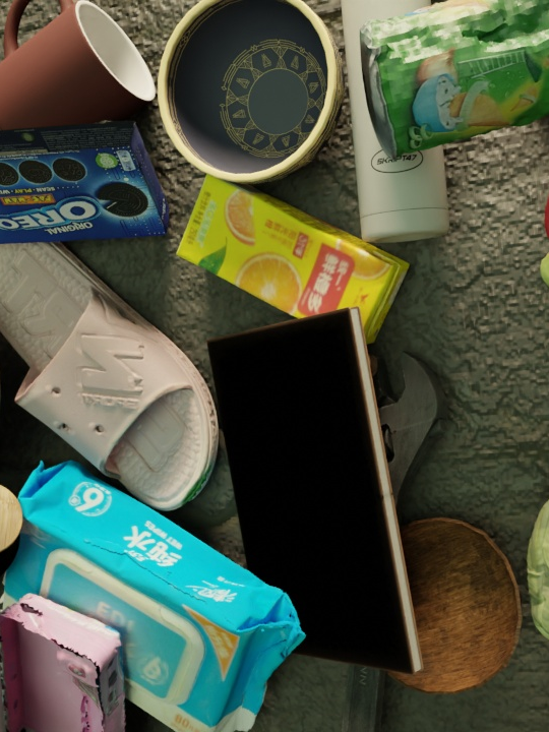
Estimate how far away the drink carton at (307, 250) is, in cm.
58.2
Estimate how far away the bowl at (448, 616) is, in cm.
56.6
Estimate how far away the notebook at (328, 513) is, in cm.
57.3
